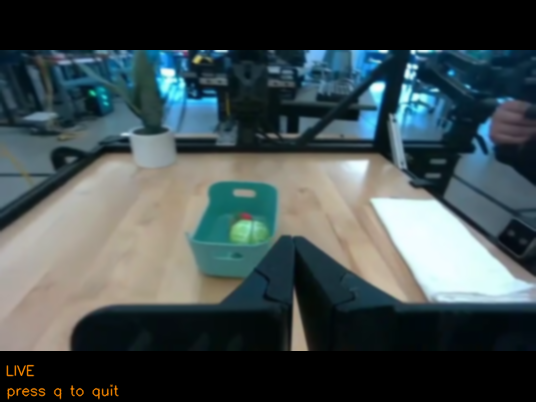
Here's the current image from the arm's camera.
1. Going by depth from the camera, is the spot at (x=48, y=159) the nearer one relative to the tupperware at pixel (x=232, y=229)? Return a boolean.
false
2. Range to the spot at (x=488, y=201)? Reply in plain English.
Looking through the camera, the spot at (x=488, y=201) is about 86.8 inches away.
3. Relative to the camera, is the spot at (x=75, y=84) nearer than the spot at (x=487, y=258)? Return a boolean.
false
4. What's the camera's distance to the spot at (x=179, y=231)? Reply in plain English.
From the viewpoint of this photo, the spot at (x=179, y=231) is 15.9 inches away.
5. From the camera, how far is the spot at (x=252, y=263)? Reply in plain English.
The depth at the spot at (x=252, y=263) is 11.9 inches.
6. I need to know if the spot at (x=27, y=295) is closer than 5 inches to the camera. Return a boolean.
false
